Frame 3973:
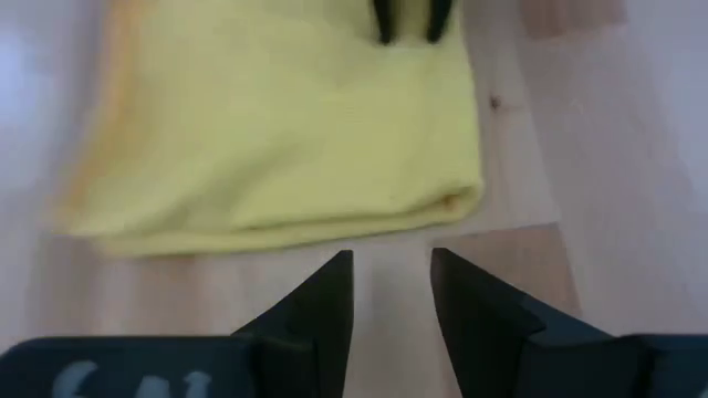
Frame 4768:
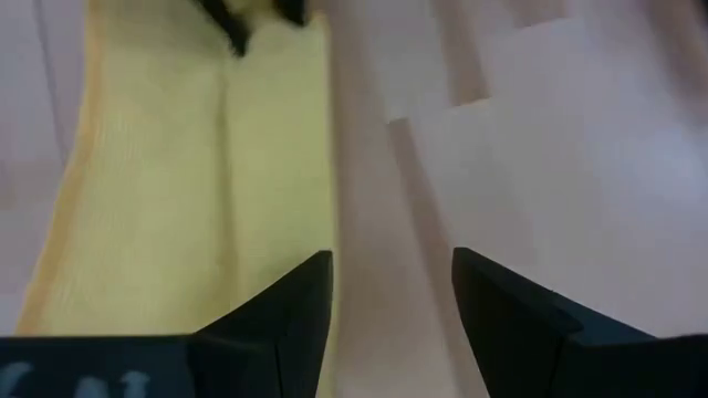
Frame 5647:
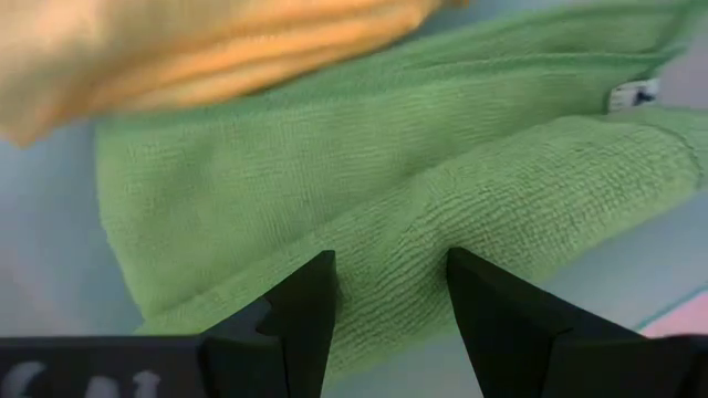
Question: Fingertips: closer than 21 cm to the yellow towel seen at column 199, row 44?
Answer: Yes

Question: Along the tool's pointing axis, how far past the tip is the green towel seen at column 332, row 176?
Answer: 3.4 cm

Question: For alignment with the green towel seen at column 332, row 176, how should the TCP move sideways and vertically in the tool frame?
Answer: Left by 2.0 cm and up by 1.8 cm

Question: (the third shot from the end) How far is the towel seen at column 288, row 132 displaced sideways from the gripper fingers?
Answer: Left by 3.6 cm

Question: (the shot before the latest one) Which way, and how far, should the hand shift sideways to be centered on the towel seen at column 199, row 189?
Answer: Left by 7.2 cm

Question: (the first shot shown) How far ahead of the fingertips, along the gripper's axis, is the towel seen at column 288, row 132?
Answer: 4.0 cm

